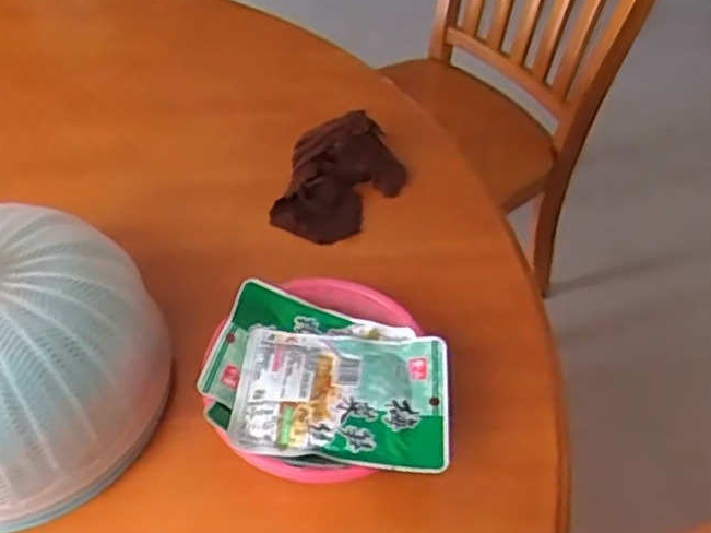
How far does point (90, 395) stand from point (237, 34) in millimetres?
527

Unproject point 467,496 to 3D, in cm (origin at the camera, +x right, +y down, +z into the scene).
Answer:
(8.2, 16.8, 56.7)

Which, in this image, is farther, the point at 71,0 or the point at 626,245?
the point at 626,245

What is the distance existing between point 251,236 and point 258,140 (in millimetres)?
138

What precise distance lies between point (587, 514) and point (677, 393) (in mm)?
317

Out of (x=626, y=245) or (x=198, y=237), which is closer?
(x=198, y=237)

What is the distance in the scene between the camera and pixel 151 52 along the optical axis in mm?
879

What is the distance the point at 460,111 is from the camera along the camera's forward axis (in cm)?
149.0

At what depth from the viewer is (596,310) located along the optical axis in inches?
63.84

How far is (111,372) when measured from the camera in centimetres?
51.8

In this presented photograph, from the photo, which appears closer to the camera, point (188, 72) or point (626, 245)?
point (188, 72)

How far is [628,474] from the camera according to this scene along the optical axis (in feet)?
5.420

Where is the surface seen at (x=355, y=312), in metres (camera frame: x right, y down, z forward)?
(-0.001, 0.038, 0.622)

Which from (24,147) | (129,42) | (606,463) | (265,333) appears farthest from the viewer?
(606,463)

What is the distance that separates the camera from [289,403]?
54.5 centimetres

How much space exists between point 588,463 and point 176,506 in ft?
4.166

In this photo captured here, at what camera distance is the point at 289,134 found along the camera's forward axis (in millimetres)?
815

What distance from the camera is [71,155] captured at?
80.0 cm

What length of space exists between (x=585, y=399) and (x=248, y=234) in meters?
1.104

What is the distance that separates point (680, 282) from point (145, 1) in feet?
4.293

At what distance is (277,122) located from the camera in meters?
0.825

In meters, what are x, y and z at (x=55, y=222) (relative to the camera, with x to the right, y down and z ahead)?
(-0.227, -0.033, 0.563)

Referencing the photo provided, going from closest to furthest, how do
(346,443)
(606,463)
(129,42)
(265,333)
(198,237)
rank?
(346,443) → (265,333) → (198,237) → (129,42) → (606,463)
